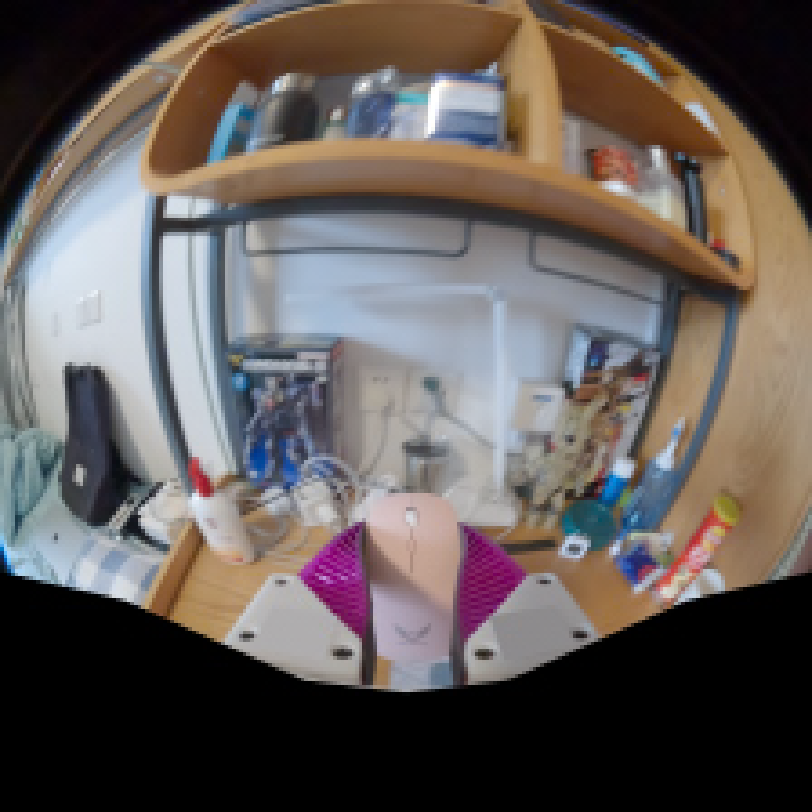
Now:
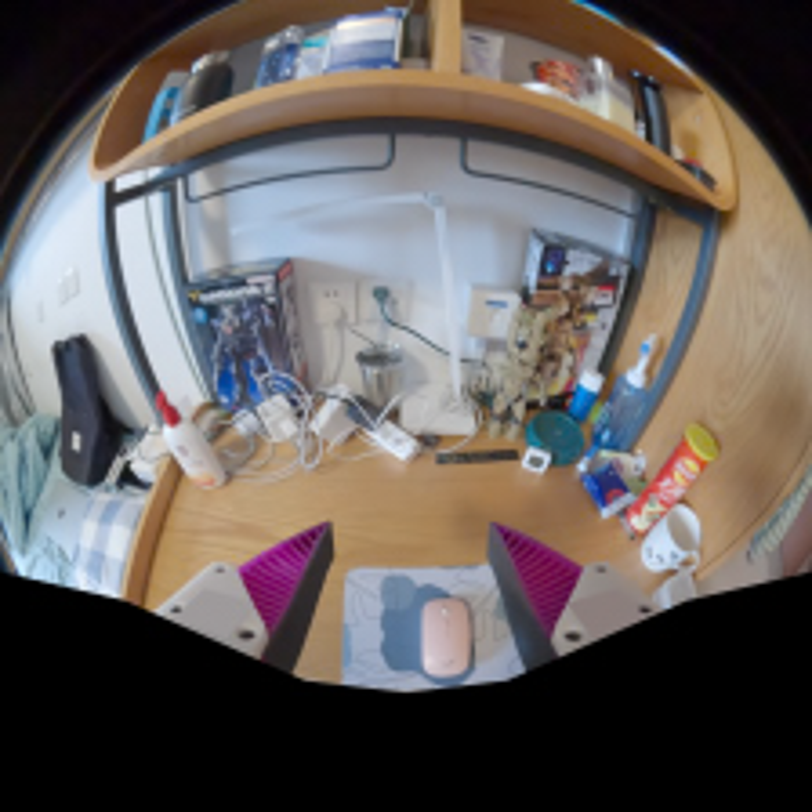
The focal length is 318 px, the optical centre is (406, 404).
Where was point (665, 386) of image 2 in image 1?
[691, 464]
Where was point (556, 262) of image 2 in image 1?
[599, 356]
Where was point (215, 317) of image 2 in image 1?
[257, 387]
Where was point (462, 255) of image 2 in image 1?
[511, 349]
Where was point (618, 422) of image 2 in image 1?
[647, 504]
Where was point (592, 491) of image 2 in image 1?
[626, 570]
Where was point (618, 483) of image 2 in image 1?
[648, 560]
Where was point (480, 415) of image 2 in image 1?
[520, 506]
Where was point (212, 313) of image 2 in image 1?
[253, 382]
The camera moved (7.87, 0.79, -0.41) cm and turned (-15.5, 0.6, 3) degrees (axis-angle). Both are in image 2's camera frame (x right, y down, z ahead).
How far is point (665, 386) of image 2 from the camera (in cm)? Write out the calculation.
Match in image 1: (691, 464)
Lens distortion: too large to triangulate
Depth ≈ 43.3 cm
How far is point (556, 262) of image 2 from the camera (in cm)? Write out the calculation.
Match in image 1: (599, 356)
Lens distortion: too large to triangulate
Depth ≈ 44.4 cm
